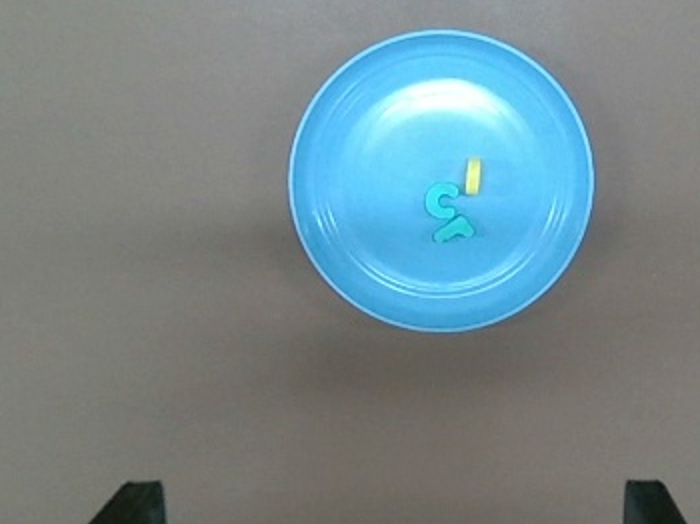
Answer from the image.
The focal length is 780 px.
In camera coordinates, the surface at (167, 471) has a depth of 0.585 metres.
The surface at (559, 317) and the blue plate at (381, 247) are 0.134 metres apart.
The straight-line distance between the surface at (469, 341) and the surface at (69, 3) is 0.348 metres.
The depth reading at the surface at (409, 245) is 0.525 metres.
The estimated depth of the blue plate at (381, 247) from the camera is 0.527 metres.
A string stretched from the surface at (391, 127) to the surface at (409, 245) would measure 0.080 metres.
